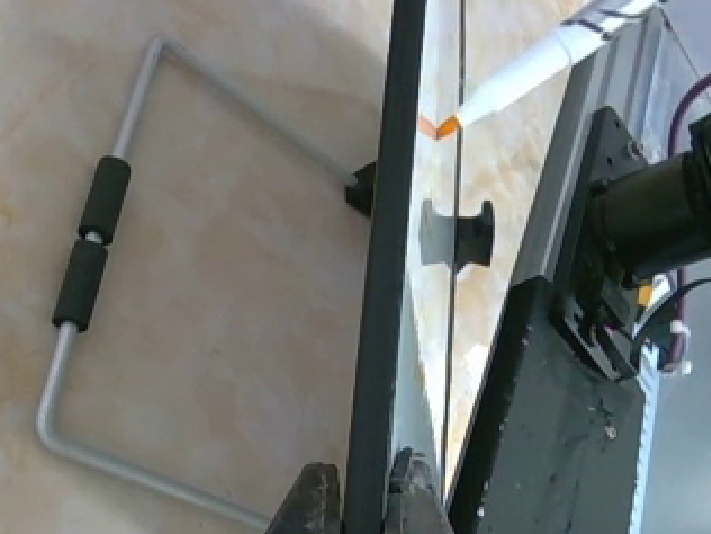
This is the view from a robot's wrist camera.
proximity winner the point at (264, 269) vs the point at (106, 217)	the point at (106, 217)
the point at (660, 478) depth	0.51 meters
the point at (95, 131) depth estimate	0.28 meters
